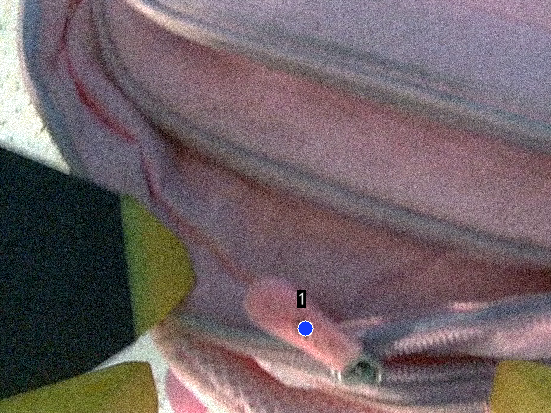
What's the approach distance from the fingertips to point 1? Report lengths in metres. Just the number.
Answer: 0.024
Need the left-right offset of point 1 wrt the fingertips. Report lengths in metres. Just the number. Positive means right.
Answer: -0.004
